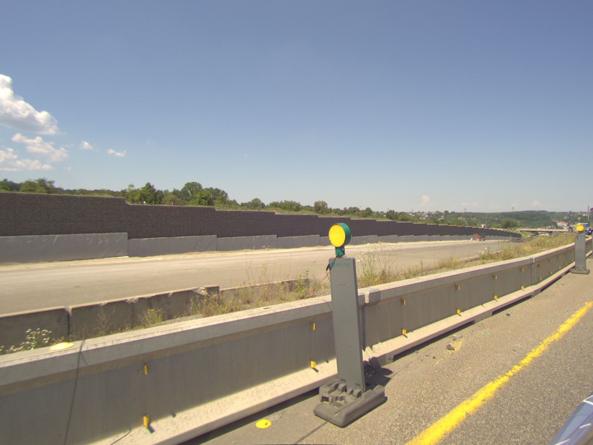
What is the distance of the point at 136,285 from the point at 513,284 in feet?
46.8

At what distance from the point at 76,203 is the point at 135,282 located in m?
17.0

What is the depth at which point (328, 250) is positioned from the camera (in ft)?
138

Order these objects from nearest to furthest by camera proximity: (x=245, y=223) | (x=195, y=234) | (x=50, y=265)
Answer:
(x=50, y=265)
(x=195, y=234)
(x=245, y=223)

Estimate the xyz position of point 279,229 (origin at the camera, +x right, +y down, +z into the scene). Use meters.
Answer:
(-2.32, 0.92, 49.16)

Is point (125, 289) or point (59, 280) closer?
point (125, 289)

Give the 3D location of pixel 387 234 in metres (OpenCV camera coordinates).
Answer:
(18.78, 2.38, 75.51)

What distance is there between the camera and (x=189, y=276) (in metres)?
19.1

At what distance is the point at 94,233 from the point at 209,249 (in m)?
11.9

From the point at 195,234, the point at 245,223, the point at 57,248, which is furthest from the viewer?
the point at 245,223

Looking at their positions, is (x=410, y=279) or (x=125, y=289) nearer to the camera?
(x=410, y=279)

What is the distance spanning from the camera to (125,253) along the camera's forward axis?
32543mm

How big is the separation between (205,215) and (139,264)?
1510 cm

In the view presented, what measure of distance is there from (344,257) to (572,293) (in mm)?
24487

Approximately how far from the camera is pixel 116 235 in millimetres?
31987

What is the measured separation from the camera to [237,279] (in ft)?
58.4

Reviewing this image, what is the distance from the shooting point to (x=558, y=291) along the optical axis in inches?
318

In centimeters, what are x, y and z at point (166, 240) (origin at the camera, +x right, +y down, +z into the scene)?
(-1261, 168, 3575)

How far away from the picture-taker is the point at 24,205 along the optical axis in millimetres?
27014

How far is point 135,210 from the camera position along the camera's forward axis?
1322 inches

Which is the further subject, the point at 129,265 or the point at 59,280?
the point at 129,265

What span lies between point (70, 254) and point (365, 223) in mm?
49770

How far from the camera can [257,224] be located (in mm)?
45838
